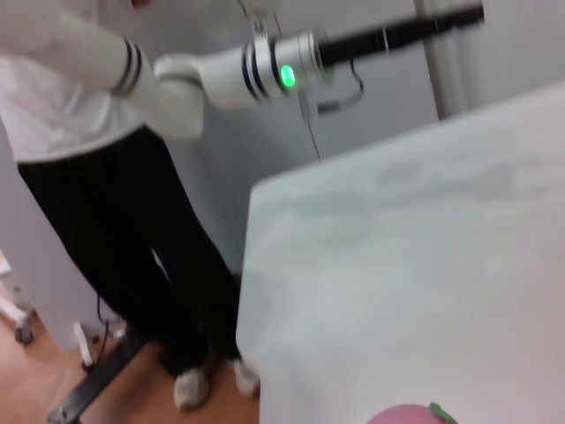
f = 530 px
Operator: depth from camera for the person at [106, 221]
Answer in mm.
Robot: 1299
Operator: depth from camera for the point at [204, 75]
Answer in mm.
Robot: 594
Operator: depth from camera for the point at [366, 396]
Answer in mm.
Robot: 393
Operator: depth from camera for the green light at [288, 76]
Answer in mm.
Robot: 573
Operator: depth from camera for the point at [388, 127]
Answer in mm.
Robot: 1453
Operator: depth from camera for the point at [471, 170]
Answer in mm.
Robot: 651
